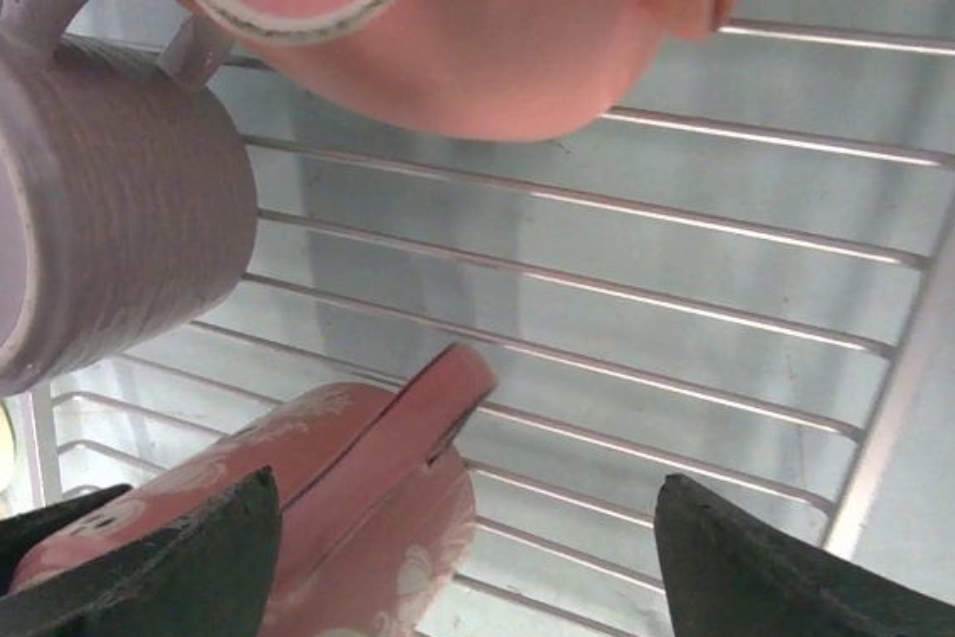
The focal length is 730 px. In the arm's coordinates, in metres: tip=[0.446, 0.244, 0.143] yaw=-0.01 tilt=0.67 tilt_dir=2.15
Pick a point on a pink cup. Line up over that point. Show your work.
Pink cup: pixel (459, 68)
Where the gripper would land: (614, 338)
Error right in the picture ≈ -0.002 m
Error up in the picture ≈ 0.079 m
Picture right, in the arm's axes = (cos(yaw), sin(yaw)) = (cos(-0.01), sin(-0.01)) = (1.000, -0.010)
Picture up, in the arm's axes = (-sin(yaw), cos(yaw)) = (0.010, 1.000)
Move = error right × picture right + error up × picture up = -0.002 × (1.000, -0.010) + 0.079 × (0.010, 1.000) = (-0.001, 0.079) m
New position = tip + move = (0.446, 0.244) + (-0.001, 0.079) = (0.445, 0.323) m
Distance to move = √((-0.001)² + 0.079²) = 0.079 m
Lined up to begin with (within 0.02 m)? 0.079 ≥ 0.02, so no
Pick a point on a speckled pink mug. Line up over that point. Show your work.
Speckled pink mug: pixel (24, 177)
Where the gripper would land: (614, 338)
Error right in the picture ≈ -0.111 m
Error up in the picture ≈ 0.059 m
Picture right, in the arm's axes = (cos(yaw), sin(yaw)) = (cos(-0.01), sin(-0.01)) = (1.000, -0.010)
Picture up, in the arm's axes = (-sin(yaw), cos(yaw)) = (0.010, 1.000)
Move = error right × picture right + error up × picture up = -0.111 × (1.000, -0.010) + 0.059 × (0.010, 1.000) = (-0.110, 0.060) m
New position = tip + move = (0.446, 0.244) + (-0.110, 0.060) = (0.336, 0.304) m
Distance to move = √((-0.110)² + 0.060²) = 0.125 m
Lined up to begin with (within 0.02 m)? 0.125 ≥ 0.02, so no
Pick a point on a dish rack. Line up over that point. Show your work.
Dish rack: pixel (691, 264)
Where the gripper would land: (614, 338)
Error right in the picture ≈ 0.024 m
Error up in the picture ≈ 0.028 m
Picture right, in the arm's axes = (cos(yaw), sin(yaw)) = (cos(-0.01), sin(-0.01)) = (1.000, -0.010)
Picture up, in the arm's axes = (-sin(yaw), cos(yaw)) = (0.010, 1.000)
Move = error right × picture right + error up × picture up = 0.024 × (1.000, -0.010) + 0.028 × (0.010, 1.000) = (0.024, 0.028) m
New position = tip + move = (0.446, 0.244) + (0.024, 0.028) = (0.470, 0.272) m
Distance to move = √(0.024² + 0.028²) = 0.037 m
Lined up to begin with (within 0.02 m)? 0.037 ≥ 0.02, so no
